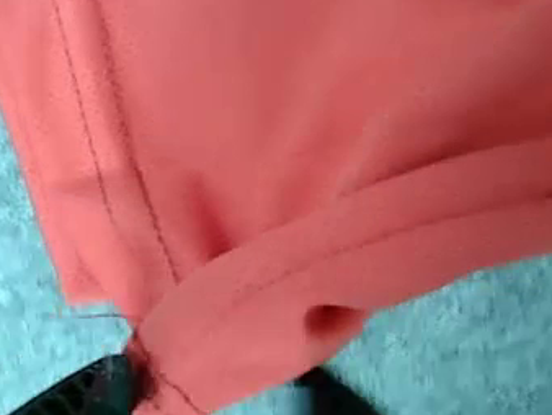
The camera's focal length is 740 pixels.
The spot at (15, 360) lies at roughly 16.8 centimetres from the camera.
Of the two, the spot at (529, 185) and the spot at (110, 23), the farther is the spot at (529, 185).
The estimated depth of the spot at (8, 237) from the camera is 15.6 centimetres.
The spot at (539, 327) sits 18.3 centimetres from the camera.
